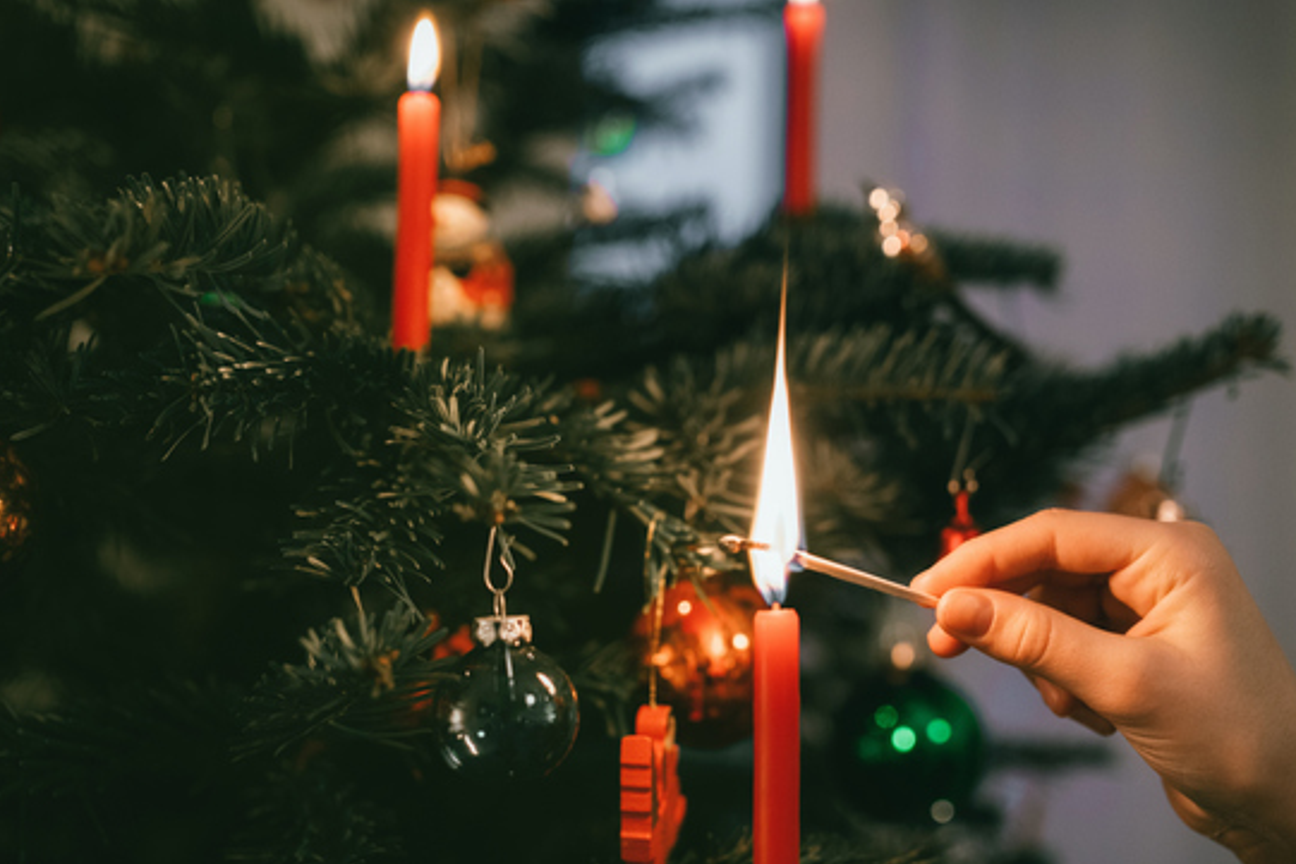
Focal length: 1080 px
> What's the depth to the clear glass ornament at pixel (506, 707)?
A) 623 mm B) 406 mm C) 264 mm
C)
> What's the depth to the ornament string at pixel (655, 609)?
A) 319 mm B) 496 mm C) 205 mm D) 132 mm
A)
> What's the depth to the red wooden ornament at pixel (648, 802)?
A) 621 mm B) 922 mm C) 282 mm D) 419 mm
C)
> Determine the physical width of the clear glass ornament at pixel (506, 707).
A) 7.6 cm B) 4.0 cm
B)
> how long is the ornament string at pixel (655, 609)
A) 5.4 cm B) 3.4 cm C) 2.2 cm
A)
